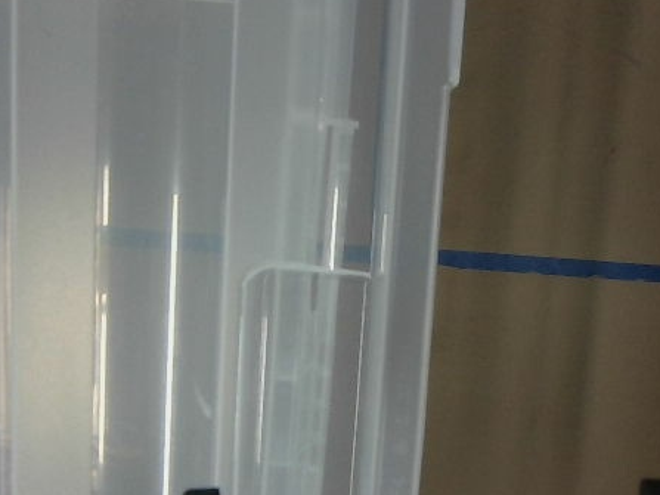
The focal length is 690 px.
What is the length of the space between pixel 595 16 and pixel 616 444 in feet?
0.786

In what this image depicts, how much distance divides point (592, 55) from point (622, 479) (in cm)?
24.2

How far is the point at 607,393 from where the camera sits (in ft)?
1.260

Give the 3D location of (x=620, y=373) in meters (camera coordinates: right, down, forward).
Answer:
(0.166, 0.072, 0.382)

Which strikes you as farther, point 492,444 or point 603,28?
point 492,444

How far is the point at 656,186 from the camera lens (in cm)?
36.7

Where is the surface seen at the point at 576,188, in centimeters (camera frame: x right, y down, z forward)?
(13.5, -3.2, 36.9)

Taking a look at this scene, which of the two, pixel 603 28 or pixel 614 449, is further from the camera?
pixel 614 449

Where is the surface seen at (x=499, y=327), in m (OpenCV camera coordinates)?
(0.096, 0.045, 0.382)

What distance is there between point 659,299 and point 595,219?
0.194ft

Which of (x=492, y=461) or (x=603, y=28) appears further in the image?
(x=492, y=461)

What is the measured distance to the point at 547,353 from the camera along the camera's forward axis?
38.3 cm

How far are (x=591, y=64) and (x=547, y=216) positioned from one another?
0.084 meters

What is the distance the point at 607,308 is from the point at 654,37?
148 millimetres

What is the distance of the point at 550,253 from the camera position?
37.5 centimetres

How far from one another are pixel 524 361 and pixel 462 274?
0.204 feet

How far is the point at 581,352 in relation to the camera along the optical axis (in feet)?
1.252

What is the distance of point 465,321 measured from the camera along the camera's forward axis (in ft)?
1.254

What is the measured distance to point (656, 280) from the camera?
37.4 centimetres

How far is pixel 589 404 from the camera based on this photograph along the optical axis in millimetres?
385

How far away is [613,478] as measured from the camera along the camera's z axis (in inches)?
15.39
